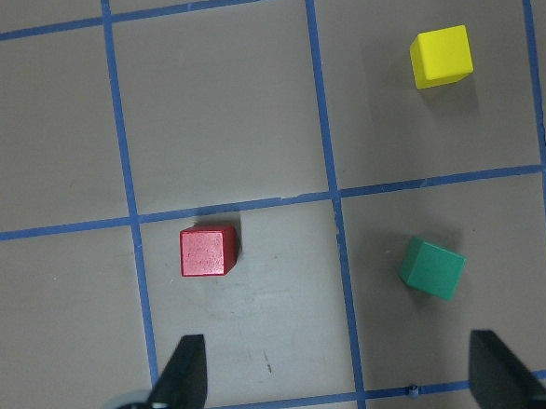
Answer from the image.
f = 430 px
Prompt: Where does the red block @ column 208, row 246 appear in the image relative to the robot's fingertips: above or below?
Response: The red block @ column 208, row 246 appears above the robot's fingertips in the image.

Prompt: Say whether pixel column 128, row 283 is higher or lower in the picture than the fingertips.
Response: In the picture, pixel column 128, row 283 appears higher than the fingertips.

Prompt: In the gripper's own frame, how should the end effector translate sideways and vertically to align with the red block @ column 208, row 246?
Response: The sideways and vertical offset from the gripper's axis to the red block @ column 208, row 246 is 11.2 centimetres to the left and 3.8 centimetres down.

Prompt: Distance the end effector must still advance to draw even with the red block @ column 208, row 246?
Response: About 29.1 centimetres along the axis.

